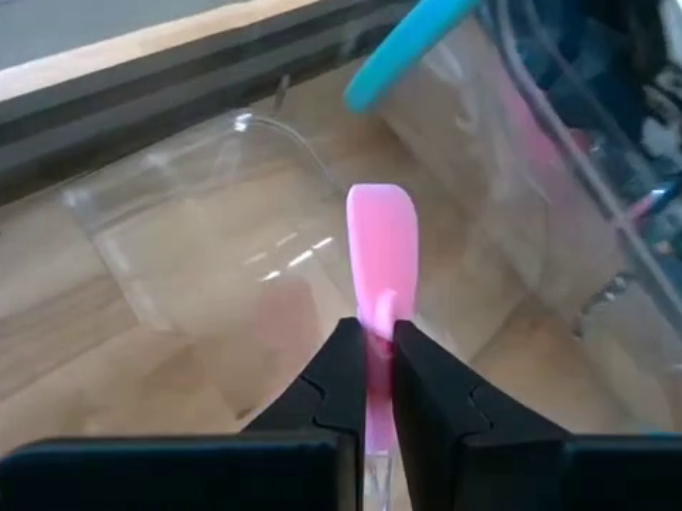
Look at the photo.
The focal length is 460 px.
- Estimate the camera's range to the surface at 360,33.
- 19.1cm
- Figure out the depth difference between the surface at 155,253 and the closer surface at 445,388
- 7.6cm
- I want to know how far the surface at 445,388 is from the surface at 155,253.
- 11.0cm
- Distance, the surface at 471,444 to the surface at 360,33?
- 17.8cm
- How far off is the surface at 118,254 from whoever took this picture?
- 14.3cm
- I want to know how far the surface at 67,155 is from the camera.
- 14.0cm
